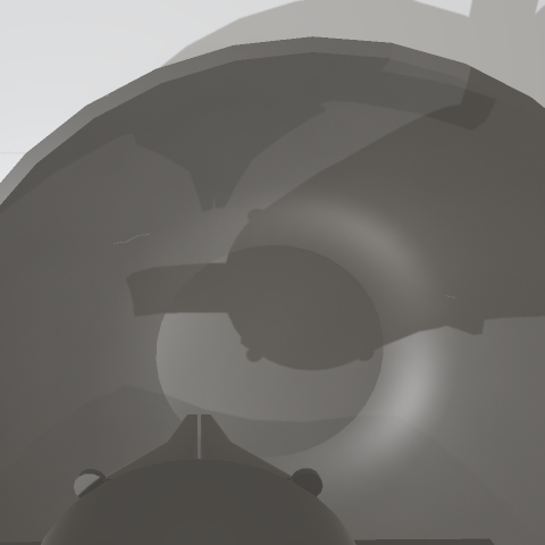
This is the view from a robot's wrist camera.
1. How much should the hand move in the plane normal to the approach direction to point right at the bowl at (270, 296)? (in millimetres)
right 25 millimetres; up 23 millimetres
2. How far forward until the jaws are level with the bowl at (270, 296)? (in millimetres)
48 millimetres
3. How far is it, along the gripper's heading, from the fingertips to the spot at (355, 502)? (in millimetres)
39 millimetres
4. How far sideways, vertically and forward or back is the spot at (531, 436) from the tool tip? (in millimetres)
right 103 millimetres; down 14 millimetres; forward 20 millimetres
